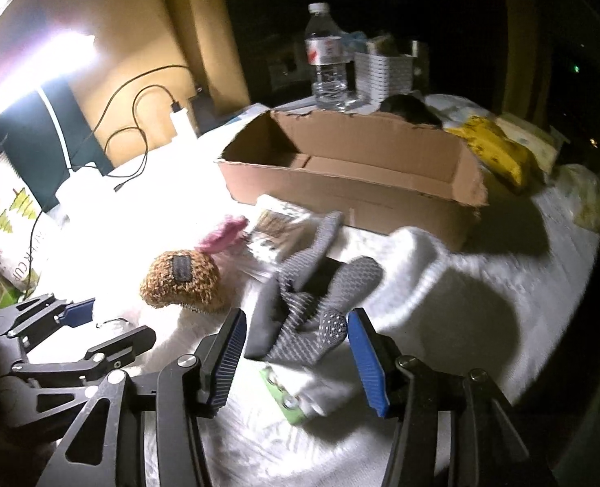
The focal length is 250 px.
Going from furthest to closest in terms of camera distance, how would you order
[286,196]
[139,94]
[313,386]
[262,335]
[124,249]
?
[139,94], [124,249], [286,196], [262,335], [313,386]

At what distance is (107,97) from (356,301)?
487 millimetres

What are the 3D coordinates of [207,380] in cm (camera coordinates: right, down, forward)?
(-3.0, 4.4, 6.9)

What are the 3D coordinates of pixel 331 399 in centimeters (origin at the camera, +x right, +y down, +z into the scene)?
(1.8, 8.6, 11.9)

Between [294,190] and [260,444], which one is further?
[294,190]

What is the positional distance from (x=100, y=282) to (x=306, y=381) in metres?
0.276

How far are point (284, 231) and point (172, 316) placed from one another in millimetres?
132

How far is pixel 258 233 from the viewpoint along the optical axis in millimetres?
217

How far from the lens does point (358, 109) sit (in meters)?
0.444

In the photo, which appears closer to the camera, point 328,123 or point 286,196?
point 286,196

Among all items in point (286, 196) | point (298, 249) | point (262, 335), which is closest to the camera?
point (262, 335)

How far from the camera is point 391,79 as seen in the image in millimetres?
395

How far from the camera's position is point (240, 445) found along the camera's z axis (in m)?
0.134

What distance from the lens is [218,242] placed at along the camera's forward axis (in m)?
0.198

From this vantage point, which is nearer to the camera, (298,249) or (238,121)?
(298,249)

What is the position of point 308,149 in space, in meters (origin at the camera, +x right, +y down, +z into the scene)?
(0.012, -0.129, 0.328)

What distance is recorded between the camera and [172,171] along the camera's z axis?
14.36 inches

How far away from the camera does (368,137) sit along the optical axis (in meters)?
0.283

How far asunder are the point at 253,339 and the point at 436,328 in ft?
0.472

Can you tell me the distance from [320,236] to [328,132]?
178mm

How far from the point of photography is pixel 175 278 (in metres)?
0.173

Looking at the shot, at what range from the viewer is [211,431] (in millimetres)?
141

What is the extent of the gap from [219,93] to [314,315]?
1.416ft
